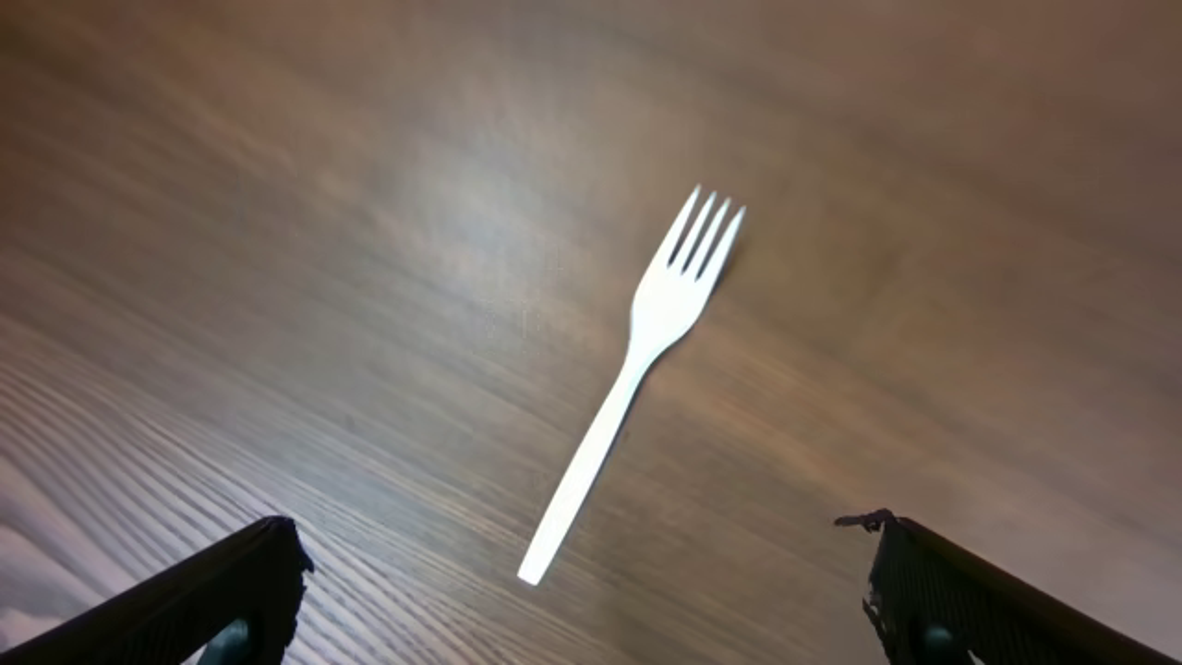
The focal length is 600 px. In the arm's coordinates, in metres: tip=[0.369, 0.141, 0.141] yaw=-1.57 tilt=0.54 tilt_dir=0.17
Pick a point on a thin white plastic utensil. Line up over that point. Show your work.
Thin white plastic utensil: at (678, 278)
Where the gripper would land: (626, 446)
Error right in the picture ~ 0.021 m
Error up in the picture ~ 0.068 m
Picture right, in the arm's axes = (cos(yaw), sin(yaw)) = (cos(-1.57), sin(-1.57)) = (0.001, -1.000)
Picture up, in the arm's axes = (-sin(yaw), cos(yaw)) = (1.000, 0.001)
Move = error right * picture right + error up * picture up = 0.021 * (0.001, -1.000) + 0.068 * (1.000, 0.001) = (0.068, -0.021) m
New position = tip + move = (0.369, 0.141) + (0.068, -0.021) = (0.437, 0.120) m
Distance to move = sqrt(0.068**2 + (-0.021)**2) = 0.071 m
Lined up to begin with (within 0.02 m)? 0.071 >= 0.02, so no
